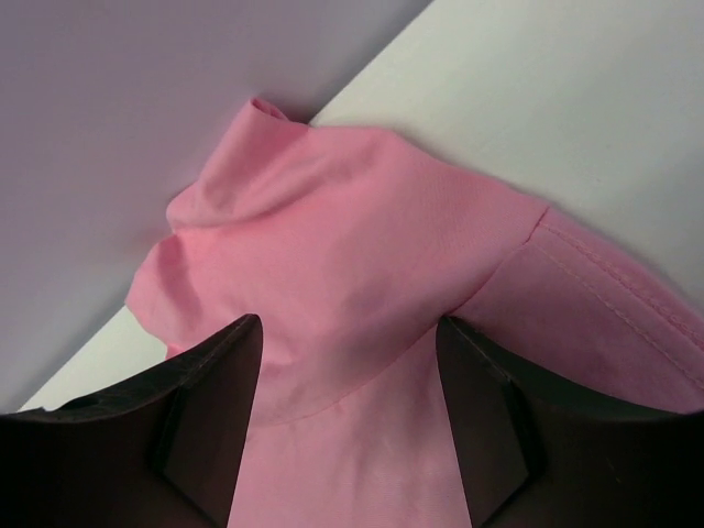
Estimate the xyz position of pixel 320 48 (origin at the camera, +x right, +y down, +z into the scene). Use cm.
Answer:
(-1.2, -8.7, 17.6)

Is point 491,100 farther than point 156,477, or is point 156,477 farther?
point 491,100

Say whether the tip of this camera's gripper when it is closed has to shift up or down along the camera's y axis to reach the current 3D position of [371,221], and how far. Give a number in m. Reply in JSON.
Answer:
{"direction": "up", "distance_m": 0.034}

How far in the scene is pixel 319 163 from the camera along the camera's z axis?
0.182 m

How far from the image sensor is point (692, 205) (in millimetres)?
109

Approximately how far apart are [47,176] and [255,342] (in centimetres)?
12.4

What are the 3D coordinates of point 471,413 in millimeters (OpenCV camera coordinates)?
(29, 36, 104)

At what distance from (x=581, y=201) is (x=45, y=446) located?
0.133m

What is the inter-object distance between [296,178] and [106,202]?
0.103 metres

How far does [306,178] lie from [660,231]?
12.7cm

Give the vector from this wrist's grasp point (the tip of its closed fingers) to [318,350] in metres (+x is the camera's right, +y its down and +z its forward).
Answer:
(-0.010, 0.017, 0.025)

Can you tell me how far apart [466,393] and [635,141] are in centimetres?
8.3

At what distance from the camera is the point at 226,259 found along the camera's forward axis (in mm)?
219

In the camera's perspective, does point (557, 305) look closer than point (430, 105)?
Yes

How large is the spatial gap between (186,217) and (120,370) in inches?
5.42

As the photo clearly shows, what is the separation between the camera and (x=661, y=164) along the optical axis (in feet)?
0.374

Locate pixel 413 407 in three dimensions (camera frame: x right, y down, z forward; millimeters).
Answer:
(23, 52, 154)

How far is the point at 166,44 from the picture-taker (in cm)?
14.9

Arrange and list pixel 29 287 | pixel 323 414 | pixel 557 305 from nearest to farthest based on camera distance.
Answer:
pixel 557 305 < pixel 323 414 < pixel 29 287

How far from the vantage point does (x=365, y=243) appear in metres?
0.168

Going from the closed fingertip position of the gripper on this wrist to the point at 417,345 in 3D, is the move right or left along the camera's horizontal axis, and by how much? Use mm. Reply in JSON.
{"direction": "right", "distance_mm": 27}

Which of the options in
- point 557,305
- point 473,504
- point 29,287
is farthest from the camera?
point 29,287

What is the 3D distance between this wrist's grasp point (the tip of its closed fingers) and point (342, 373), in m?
0.032

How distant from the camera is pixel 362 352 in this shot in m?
0.165

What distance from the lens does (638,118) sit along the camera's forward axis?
0.386ft

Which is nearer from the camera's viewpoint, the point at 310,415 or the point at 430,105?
the point at 430,105

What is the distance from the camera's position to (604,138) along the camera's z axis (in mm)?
122
